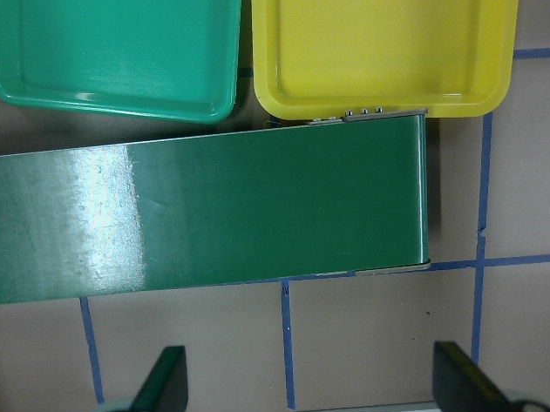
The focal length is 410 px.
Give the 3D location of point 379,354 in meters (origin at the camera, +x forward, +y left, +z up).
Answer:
(0.512, -0.132, -0.188)

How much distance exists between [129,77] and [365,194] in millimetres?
276

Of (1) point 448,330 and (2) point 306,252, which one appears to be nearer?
(2) point 306,252

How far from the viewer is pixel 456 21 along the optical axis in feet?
1.398

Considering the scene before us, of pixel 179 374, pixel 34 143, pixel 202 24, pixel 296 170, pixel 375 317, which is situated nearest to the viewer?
pixel 179 374

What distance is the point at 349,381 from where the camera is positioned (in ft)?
1.705

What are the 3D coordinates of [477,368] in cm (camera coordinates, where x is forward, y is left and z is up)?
(12.3, -6.2, -5.0)

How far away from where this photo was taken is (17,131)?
444 mm

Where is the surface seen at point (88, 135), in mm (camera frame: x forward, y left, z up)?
(448, 206, 78)

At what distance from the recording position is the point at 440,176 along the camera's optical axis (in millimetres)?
463

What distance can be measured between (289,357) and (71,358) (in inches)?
10.80

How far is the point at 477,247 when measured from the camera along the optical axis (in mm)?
482

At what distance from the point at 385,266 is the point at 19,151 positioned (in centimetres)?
41.5

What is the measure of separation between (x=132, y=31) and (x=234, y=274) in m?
0.273

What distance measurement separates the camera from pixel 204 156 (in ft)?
1.266

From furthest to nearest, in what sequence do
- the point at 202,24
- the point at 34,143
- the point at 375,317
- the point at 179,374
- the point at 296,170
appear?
1. the point at 375,317
2. the point at 34,143
3. the point at 202,24
4. the point at 296,170
5. the point at 179,374

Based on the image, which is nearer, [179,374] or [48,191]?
[179,374]

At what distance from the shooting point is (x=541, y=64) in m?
0.438

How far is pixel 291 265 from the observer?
40.8cm

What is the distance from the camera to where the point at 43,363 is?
1.668 ft

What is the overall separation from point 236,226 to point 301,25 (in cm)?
22.0

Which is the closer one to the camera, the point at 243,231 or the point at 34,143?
the point at 243,231

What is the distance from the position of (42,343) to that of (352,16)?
528 millimetres
